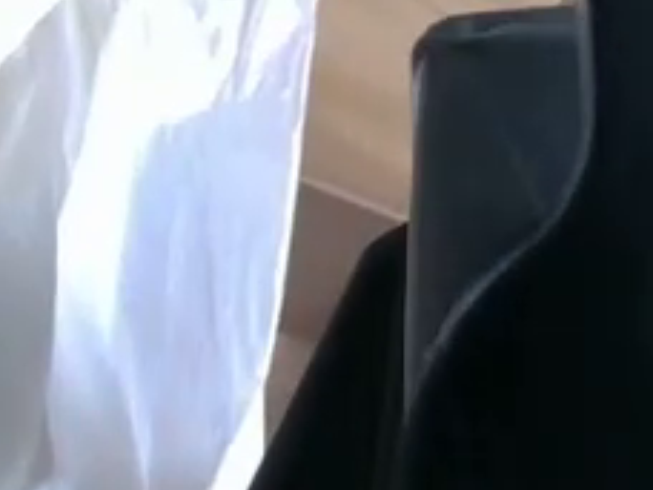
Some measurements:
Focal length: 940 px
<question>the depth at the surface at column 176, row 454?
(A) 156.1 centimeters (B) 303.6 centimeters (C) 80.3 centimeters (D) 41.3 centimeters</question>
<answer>(D)</answer>
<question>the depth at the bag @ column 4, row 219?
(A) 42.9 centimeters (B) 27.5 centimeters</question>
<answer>(A)</answer>
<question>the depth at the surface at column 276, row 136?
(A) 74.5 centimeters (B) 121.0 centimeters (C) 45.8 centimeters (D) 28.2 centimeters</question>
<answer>(C)</answer>
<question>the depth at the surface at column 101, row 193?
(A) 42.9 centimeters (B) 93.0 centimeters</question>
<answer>(A)</answer>
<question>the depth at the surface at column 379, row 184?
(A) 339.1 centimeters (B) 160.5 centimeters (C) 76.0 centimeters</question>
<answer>(C)</answer>
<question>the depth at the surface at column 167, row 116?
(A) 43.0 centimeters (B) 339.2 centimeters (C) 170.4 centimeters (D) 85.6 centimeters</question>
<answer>(A)</answer>
